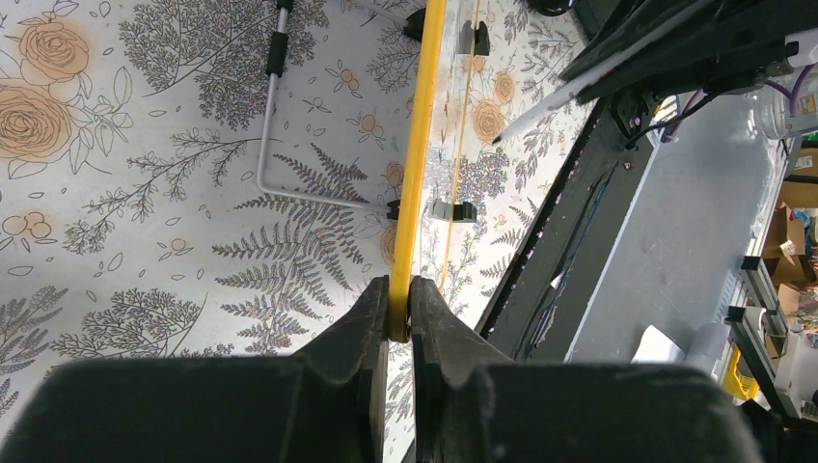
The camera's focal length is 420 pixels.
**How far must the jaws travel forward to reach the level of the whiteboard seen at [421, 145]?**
Estimated 0.020 meters.

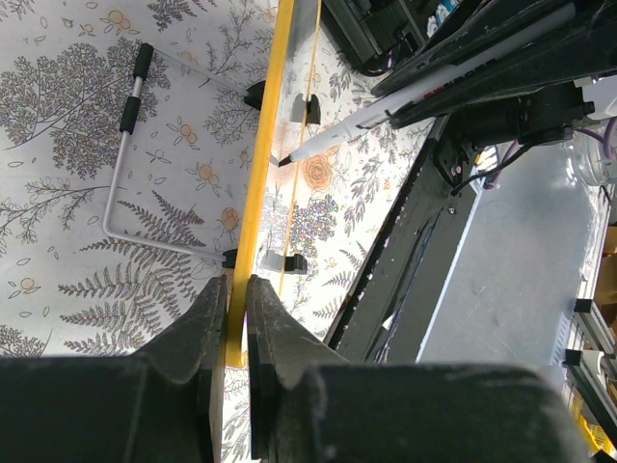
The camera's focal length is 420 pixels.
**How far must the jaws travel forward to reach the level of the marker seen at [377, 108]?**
Estimated 0.075 meters.

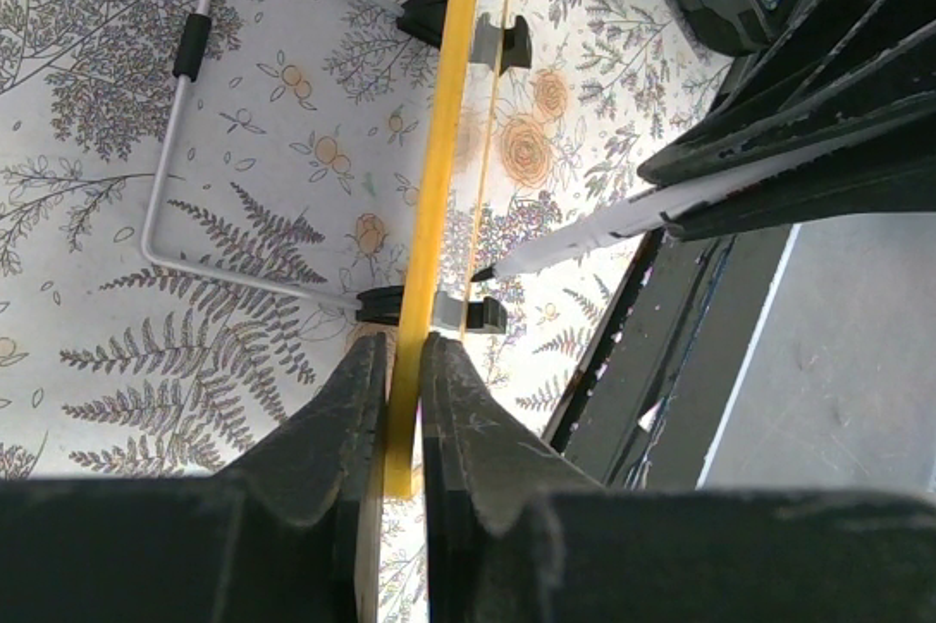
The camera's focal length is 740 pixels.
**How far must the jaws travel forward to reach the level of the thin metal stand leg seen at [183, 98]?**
Estimated 0.164 meters.

